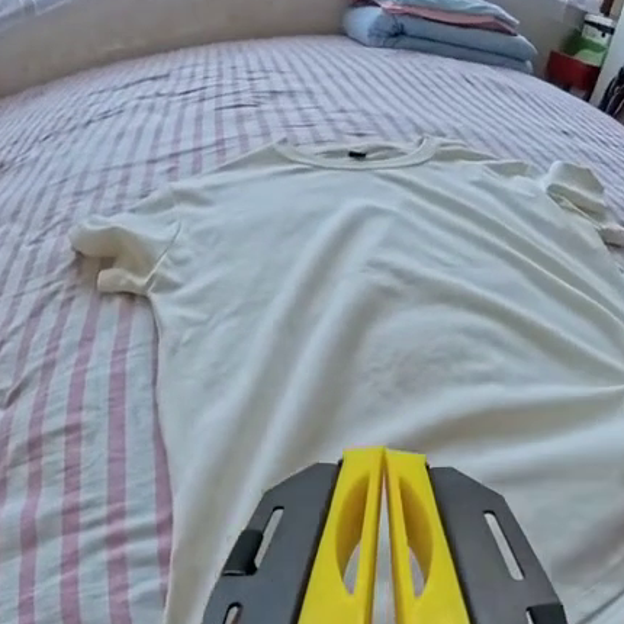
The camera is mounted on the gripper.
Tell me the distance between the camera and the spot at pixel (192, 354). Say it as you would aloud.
twenty-seven centimetres
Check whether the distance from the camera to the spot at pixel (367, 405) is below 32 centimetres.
yes
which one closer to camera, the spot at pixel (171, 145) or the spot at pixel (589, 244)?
the spot at pixel (589, 244)
